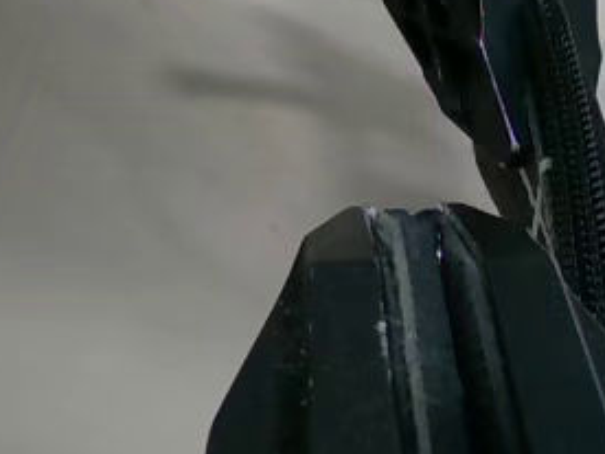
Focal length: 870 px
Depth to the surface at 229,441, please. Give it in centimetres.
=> Approximately 6.3 centimetres.
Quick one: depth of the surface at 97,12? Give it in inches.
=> About 10.2 inches from the camera.
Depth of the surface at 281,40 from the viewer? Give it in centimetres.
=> Its depth is about 27.5 centimetres.
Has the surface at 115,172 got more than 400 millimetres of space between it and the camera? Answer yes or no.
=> no
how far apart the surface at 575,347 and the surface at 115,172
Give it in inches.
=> roughly 6.9 inches
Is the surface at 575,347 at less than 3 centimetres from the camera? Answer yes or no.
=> no
